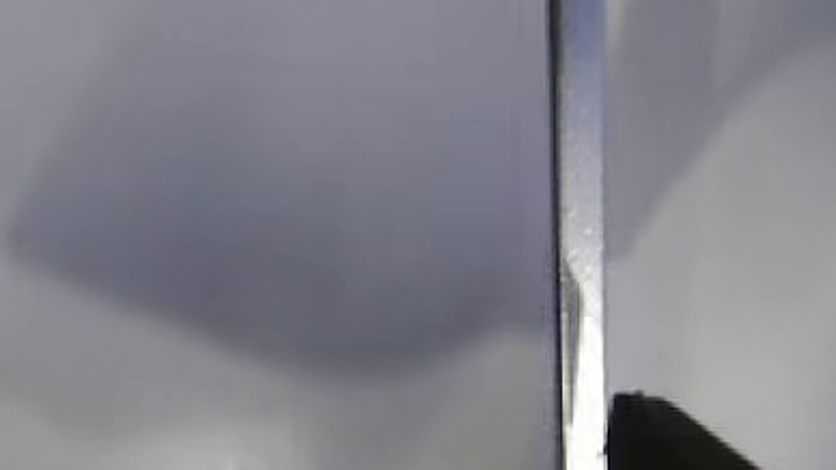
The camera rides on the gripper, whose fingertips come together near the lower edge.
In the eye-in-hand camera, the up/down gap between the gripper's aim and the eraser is 1.3 in up.
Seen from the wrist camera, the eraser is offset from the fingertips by 0.3 in to the left.
